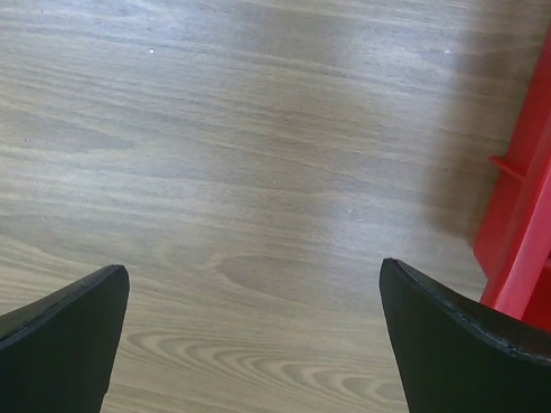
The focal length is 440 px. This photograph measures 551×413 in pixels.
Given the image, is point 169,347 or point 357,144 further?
point 169,347

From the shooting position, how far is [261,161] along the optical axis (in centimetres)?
25.3

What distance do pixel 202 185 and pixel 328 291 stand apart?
10.2 centimetres

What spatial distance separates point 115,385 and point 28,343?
10.29 inches

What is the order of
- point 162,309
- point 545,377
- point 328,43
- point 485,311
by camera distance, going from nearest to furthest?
point 545,377 < point 485,311 < point 328,43 < point 162,309

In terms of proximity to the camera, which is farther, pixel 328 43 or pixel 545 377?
pixel 328 43

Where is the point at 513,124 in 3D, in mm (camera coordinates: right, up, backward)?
(125, 43, -234)

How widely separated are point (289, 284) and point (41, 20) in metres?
0.21

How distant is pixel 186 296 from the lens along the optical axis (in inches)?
11.29

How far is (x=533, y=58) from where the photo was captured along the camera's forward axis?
8.76 inches

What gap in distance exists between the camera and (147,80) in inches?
9.59

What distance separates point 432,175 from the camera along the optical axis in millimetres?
246

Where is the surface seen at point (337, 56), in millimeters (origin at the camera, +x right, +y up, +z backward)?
(32, 78, -231)

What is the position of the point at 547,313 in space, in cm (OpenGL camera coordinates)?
(13.3, -5.3, -21.6)

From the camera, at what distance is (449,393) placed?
0.312ft

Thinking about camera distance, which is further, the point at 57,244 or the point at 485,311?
the point at 57,244

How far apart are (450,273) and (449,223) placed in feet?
0.11

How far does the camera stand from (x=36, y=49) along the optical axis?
0.799 ft

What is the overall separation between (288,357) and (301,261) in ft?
0.24

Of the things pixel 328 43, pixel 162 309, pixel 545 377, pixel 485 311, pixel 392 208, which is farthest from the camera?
pixel 162 309

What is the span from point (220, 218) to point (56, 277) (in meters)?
0.12

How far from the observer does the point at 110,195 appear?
0.27 meters

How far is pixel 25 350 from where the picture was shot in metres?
0.09
